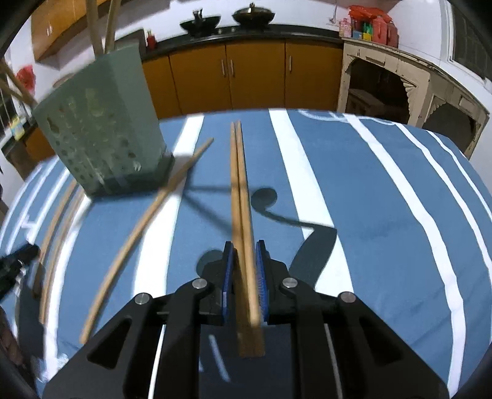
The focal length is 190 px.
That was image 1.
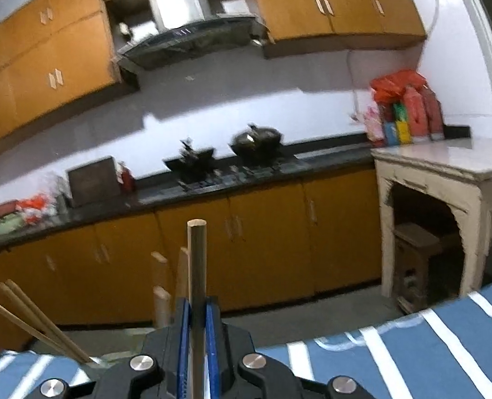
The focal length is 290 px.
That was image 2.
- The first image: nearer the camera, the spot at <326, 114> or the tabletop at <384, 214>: tabletop at <384, 214>
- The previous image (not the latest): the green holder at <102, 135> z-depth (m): 0.13
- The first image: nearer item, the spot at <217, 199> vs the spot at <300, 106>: spot at <217, 199>
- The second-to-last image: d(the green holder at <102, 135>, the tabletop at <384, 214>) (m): 0.27
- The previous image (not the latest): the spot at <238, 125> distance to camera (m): 0.26
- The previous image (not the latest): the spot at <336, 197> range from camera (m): 0.16
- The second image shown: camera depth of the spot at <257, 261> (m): 1.53
